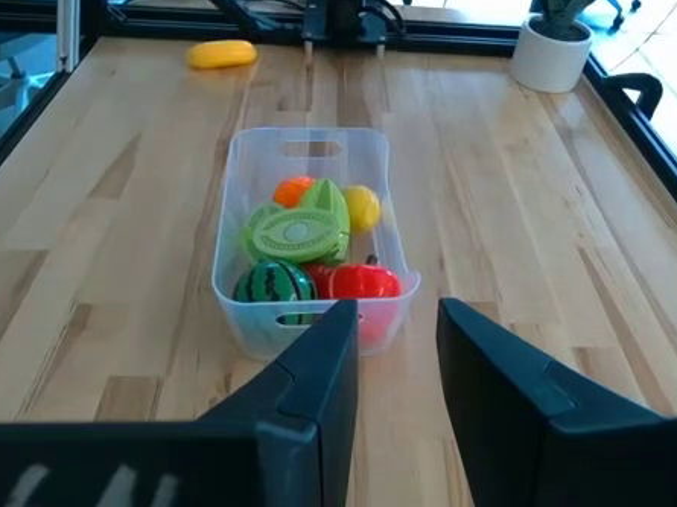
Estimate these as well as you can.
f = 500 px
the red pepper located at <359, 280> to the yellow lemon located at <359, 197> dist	8.3 cm
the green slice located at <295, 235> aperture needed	6.6 cm
